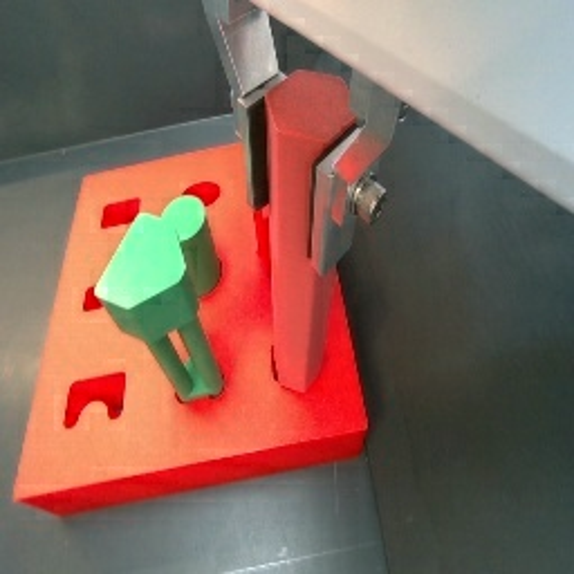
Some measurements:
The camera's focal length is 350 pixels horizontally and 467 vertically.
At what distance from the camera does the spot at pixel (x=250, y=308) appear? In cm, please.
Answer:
26.6 cm
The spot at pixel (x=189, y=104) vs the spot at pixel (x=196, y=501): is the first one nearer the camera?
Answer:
no
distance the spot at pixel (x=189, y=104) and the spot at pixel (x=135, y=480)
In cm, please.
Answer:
34.6 cm
